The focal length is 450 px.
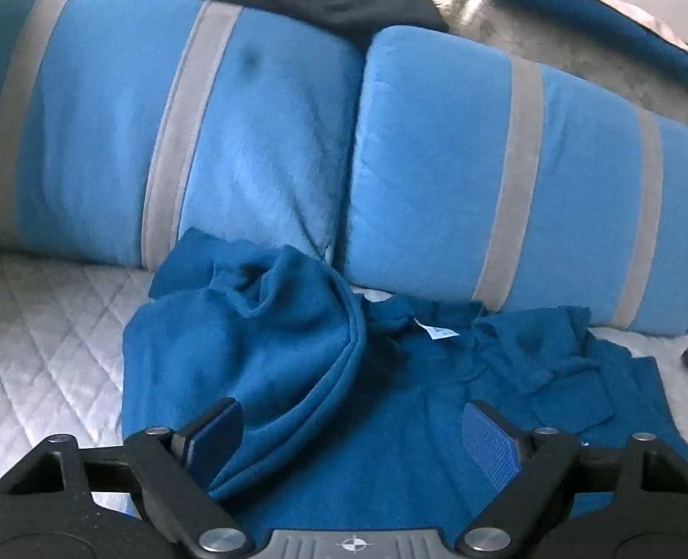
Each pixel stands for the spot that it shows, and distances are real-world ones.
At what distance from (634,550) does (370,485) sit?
0.235m

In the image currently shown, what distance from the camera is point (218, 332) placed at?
320 mm

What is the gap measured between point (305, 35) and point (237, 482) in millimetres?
441

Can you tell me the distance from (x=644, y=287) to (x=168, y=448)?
0.615 metres

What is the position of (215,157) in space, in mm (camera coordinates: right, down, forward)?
(-127, -122, 418)

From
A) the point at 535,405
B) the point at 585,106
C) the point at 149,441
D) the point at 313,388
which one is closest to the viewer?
the point at 149,441

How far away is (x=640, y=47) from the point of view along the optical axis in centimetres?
48.6

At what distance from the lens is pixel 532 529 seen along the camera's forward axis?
0.194ft

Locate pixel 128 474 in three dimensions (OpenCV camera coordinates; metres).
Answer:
(-0.049, 0.043, 0.085)

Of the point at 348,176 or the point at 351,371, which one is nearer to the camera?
the point at 351,371

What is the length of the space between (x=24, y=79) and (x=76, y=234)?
188 mm

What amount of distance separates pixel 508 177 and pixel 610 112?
0.193m

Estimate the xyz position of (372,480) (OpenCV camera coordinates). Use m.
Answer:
(0.018, 0.129, 0.266)

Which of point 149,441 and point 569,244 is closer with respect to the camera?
point 149,441

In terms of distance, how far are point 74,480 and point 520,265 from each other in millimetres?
494

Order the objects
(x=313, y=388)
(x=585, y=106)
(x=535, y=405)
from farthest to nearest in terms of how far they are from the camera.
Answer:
(x=585, y=106), (x=535, y=405), (x=313, y=388)

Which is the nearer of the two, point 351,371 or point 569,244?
point 351,371

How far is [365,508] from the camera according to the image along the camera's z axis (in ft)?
0.800

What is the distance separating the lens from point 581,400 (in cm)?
36.3

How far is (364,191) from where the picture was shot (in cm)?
47.4

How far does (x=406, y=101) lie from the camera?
453mm

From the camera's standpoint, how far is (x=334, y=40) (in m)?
0.456

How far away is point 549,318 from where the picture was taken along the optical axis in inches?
15.75
